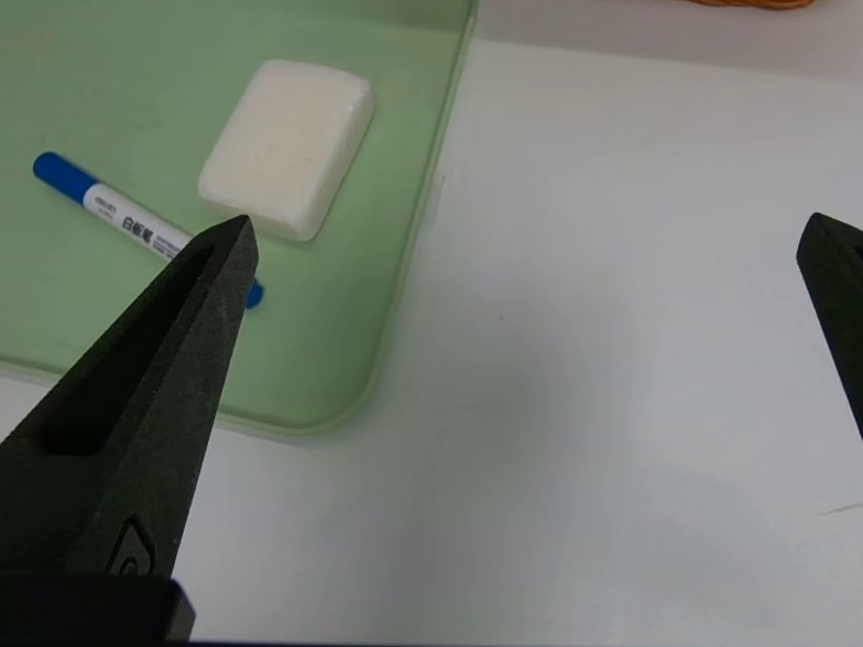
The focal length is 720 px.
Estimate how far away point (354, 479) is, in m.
0.30
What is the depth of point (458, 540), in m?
0.29
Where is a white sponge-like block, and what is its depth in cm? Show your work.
Position in the image: (288, 141)
Opposite edges: (232, 116), (346, 171)
Span in pixels = √((346 - 232)² + (171 - 116)²) = 127 px
Real span ≈ 6.1 cm
Distance from the camera = focal length · real span / span in pixels = 720 · 6.1 / 127 = 34.6 cm
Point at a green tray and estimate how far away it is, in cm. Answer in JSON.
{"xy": [34, 34], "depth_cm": 41.6}
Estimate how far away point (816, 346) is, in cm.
30.7
